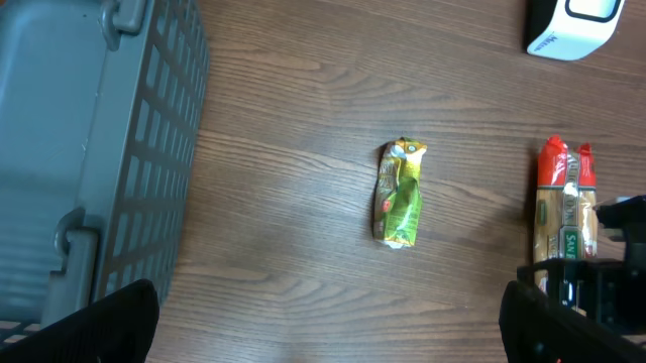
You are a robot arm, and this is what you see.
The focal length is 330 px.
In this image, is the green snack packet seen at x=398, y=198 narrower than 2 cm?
No.
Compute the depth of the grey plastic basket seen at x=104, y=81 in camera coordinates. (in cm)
17.8 cm.
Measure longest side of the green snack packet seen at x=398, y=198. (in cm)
13.6 cm.
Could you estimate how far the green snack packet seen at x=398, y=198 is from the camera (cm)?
39.3 cm.
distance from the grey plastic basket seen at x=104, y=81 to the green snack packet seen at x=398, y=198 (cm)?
30.9 cm.
